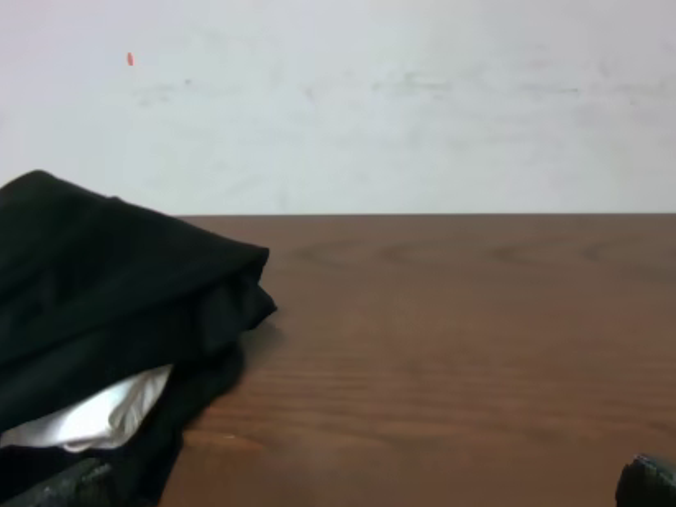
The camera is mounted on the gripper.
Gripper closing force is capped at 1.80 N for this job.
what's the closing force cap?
1.80 N
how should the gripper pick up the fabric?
Pinch a raised fold gently and lift slowly so it doesn't snag.
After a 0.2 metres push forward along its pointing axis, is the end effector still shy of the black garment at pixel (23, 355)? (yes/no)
No
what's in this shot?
A bunched-up black cloth with a bit of white fabric showing sits at the left of a brown wood-grain surface, with a scuffed whitish wall behind.
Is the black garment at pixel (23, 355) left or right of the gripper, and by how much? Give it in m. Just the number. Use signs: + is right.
-0.155
